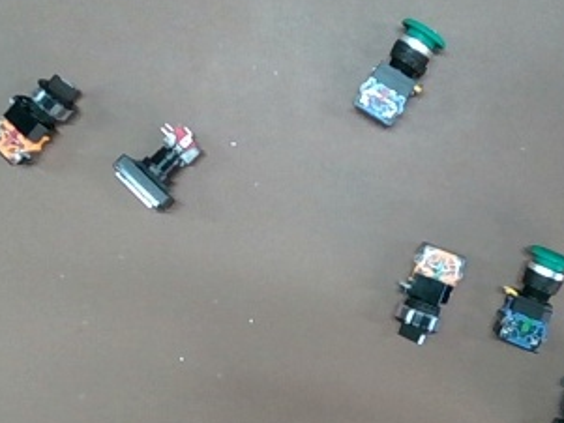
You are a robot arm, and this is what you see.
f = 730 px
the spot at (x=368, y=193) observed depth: 0.587m
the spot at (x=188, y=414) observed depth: 0.607m
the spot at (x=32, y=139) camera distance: 0.585m
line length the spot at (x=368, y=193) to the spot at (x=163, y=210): 0.168m
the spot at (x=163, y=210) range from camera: 0.601m
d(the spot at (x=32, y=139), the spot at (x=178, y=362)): 0.217m
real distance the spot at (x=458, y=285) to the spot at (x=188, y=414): 0.249m
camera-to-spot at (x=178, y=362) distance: 0.606m
